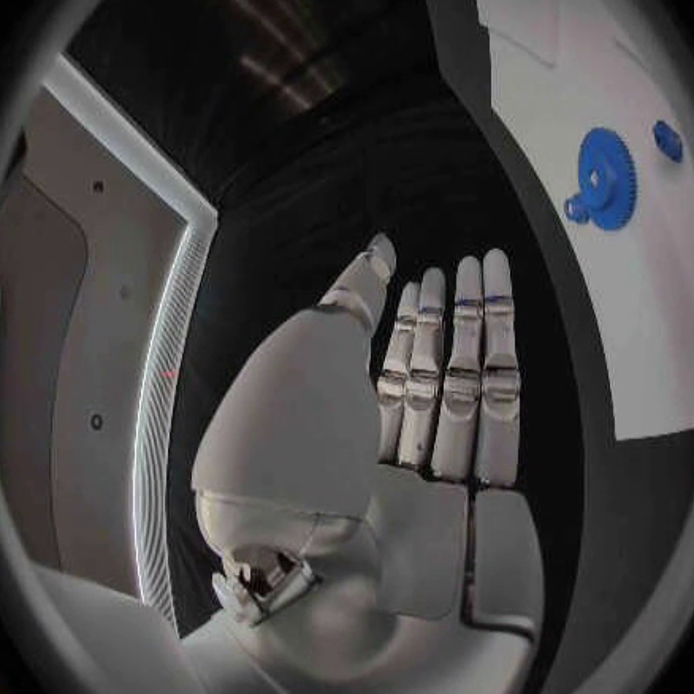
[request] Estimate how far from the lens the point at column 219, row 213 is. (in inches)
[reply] 52.1 in
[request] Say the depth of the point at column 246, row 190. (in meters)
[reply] 1.209 m
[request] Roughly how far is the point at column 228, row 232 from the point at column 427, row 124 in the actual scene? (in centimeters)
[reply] 120.6 cm
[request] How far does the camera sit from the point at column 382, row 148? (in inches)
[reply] 29.8 in
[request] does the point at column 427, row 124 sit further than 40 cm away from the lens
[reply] Yep
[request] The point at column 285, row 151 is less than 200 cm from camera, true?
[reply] Yep
